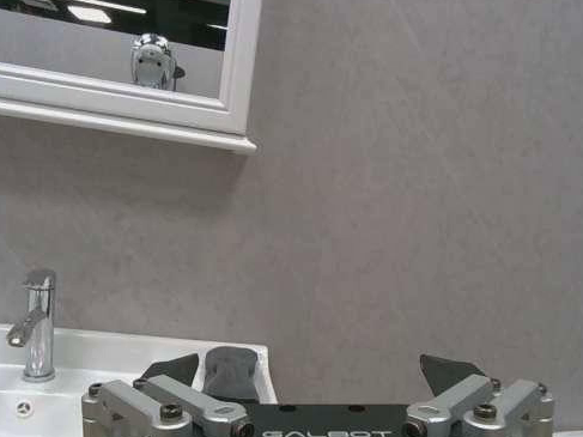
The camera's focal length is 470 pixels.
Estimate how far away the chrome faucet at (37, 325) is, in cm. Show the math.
Actual span ≈ 6.2 cm
Edge pixels: (13, 325), (53, 326)
Apparent span = √((53 - 13)² + (326 - 325)²) = 40 px
Depth = focal length · actual span / apparent span = 470 · 6.2 / 40 = 72.8 cm
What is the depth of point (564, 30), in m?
0.833
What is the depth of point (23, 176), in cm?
78.1
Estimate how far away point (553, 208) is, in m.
0.898
